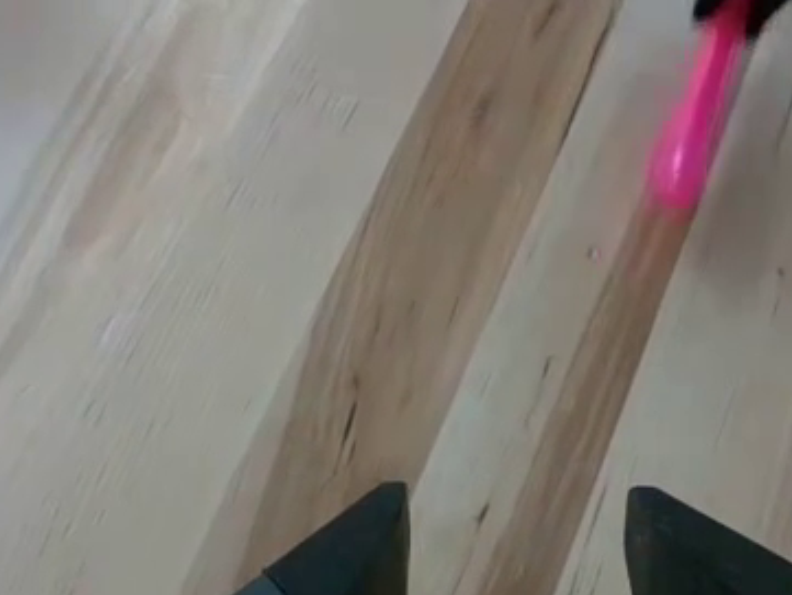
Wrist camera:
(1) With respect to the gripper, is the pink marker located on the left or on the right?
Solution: Right
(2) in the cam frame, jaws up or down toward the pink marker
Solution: Up
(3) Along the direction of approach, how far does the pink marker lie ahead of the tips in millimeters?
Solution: 122 mm
